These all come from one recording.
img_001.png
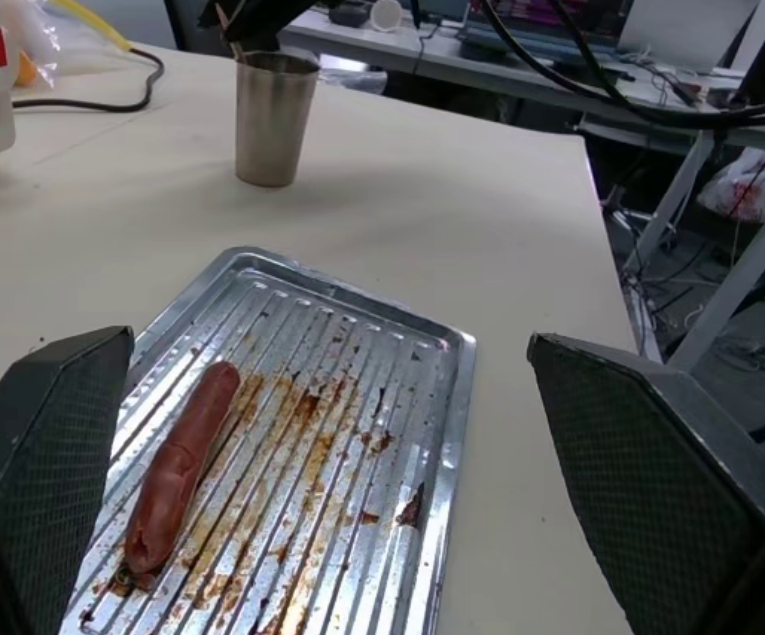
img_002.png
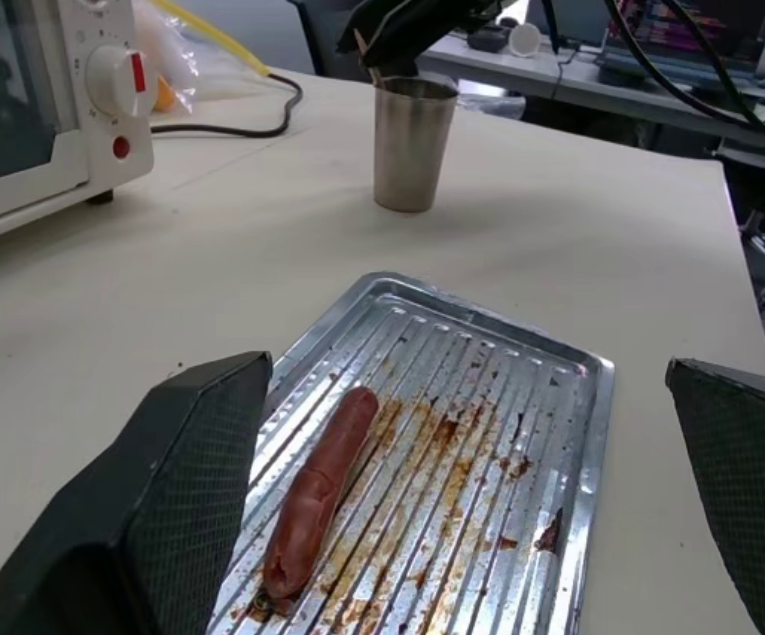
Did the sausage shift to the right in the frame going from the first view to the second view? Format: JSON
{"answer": "yes"}
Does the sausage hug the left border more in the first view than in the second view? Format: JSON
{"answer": "yes"}
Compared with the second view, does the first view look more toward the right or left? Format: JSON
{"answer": "right"}
